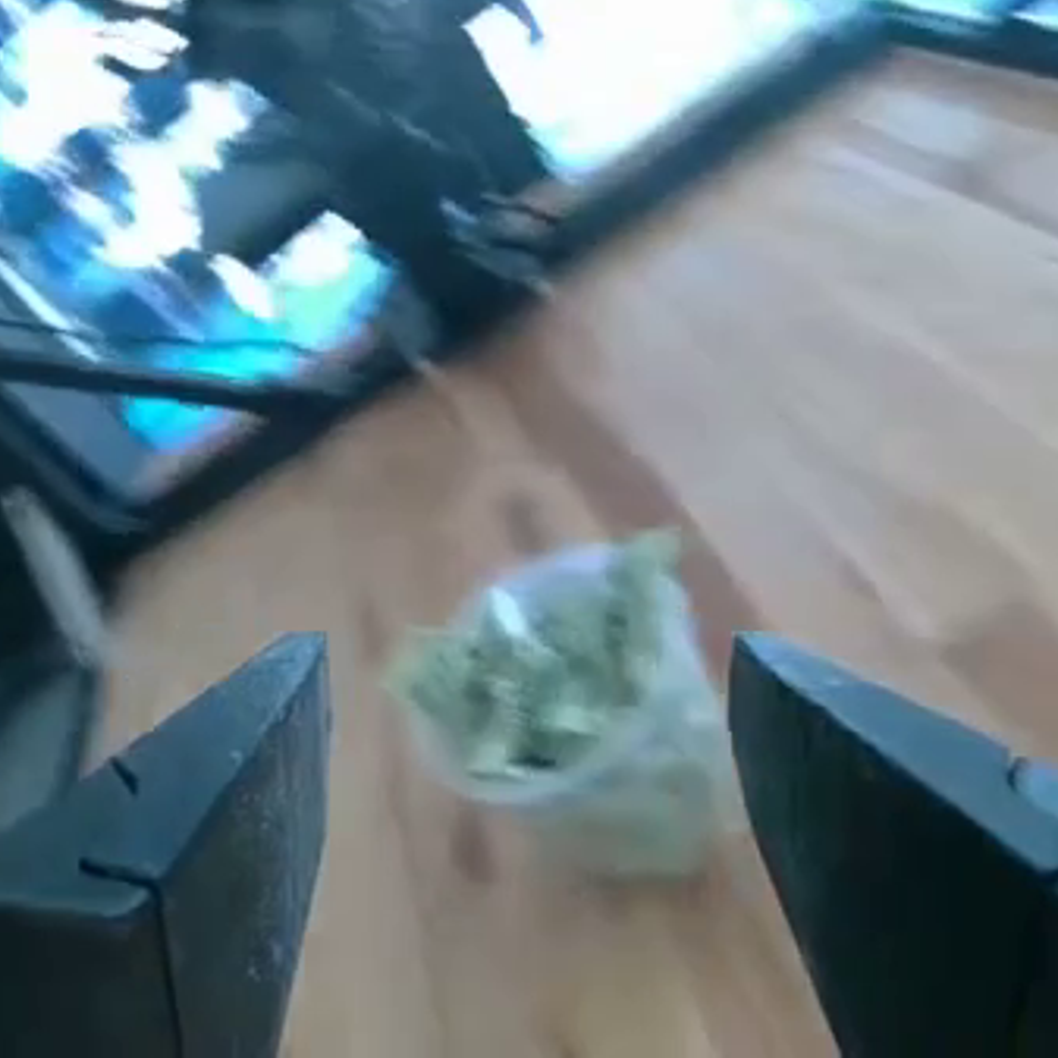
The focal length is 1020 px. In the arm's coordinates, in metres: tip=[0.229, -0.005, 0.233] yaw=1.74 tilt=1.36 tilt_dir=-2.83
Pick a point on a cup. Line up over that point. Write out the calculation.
Cup: at (563, 701)
Going straight down, the gripper lands: below the image
Error right in the image ≈ -0.073 m
Error up in the image ≈ 0.162 m
Image right, in the arm's axes = (cos(yaw), sin(yaw)) = (cos(1.74), sin(1.74)) = (-0.168, 0.986)
Image up, in the arm's axes = (-sin(yaw), cos(yaw)) = (-0.986, -0.168)
Move = error right × image right + error up × image up = -0.073 × (-0.168, 0.986) + 0.162 × (-0.986, -0.168) = (-0.147, -0.099) m
Goal = tip + move = (0.229, -0.005) + (-0.147, -0.099) = (0.082, -0.104) m
Length of the move = √((-0.147)² + (-0.099)²) = 0.177 m
Lined up already (within 0.02 m)? 0.177 ≥ 0.02, so no
